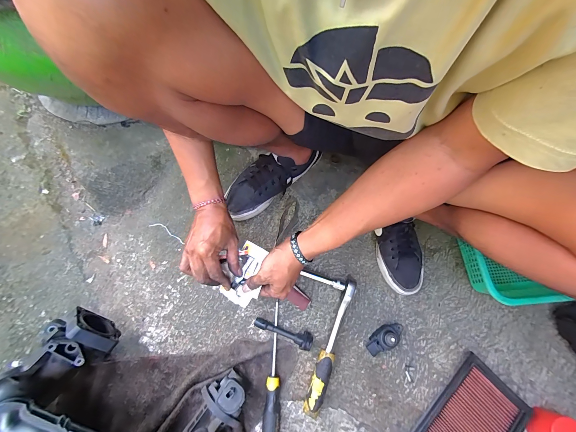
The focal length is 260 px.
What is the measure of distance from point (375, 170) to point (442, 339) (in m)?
0.439

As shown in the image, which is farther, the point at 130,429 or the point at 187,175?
the point at 130,429

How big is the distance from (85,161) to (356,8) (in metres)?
0.678

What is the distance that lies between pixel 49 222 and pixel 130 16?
0.674m

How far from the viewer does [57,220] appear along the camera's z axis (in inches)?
24.18

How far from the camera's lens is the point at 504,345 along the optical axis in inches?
21.74

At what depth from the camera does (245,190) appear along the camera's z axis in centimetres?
56.3

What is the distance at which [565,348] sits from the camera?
1.789 ft

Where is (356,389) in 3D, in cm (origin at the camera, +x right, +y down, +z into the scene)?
(13.5, 34.2, 50.8)

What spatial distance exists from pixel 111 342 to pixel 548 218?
63.5cm

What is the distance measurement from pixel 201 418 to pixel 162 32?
543mm

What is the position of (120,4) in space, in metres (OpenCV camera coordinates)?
(-0.099, -0.126, 0.152)

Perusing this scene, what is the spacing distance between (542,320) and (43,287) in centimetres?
109.6

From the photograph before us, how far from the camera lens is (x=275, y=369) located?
19.88 inches

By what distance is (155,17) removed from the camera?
0.539 feet

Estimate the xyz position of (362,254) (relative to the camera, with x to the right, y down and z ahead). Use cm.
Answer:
(17.0, 8.9, 58.9)

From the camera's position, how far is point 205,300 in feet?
1.819

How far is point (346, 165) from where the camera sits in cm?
64.4

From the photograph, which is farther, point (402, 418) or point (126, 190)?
point (126, 190)

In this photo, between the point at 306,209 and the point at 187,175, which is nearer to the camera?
the point at 187,175

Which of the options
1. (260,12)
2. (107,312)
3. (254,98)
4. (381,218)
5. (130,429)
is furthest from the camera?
(107,312)

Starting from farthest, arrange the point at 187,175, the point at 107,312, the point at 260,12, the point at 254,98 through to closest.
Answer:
1. the point at 107,312
2. the point at 187,175
3. the point at 254,98
4. the point at 260,12

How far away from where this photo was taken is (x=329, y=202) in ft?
1.984
